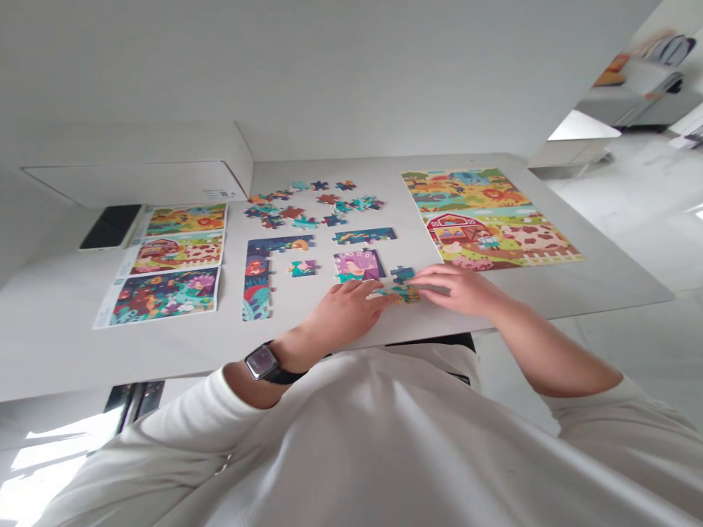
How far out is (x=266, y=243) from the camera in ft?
1.679

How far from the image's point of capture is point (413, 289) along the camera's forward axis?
0.425 meters

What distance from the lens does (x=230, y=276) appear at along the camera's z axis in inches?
18.09

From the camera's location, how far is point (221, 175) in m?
0.558

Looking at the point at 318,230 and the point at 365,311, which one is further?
the point at 318,230

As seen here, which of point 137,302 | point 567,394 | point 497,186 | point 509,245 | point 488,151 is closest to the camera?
point 567,394

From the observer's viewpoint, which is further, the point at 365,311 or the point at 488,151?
the point at 488,151

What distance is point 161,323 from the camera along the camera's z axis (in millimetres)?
409

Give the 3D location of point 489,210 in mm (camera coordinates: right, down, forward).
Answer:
(354, -177, 567)

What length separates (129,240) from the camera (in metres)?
0.534

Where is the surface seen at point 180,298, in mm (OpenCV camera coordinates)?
(-298, 83, 432)

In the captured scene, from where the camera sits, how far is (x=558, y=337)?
0.287 meters

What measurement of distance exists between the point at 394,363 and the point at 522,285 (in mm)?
315

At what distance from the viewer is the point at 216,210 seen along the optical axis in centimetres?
58.1

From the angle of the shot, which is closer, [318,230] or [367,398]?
[367,398]

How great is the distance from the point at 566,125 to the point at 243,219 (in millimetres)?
2273

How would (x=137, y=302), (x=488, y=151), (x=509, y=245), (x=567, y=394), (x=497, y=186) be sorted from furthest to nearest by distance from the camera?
(x=488, y=151) > (x=497, y=186) > (x=509, y=245) > (x=137, y=302) > (x=567, y=394)

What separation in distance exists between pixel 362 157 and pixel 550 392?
0.864 meters

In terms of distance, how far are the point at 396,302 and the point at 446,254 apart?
0.603 feet

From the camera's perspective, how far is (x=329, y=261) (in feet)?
1.560

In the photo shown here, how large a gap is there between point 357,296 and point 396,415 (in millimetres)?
195

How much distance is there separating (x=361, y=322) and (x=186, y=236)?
460mm

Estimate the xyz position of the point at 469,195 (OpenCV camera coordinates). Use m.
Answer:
(0.322, -0.242, 0.607)
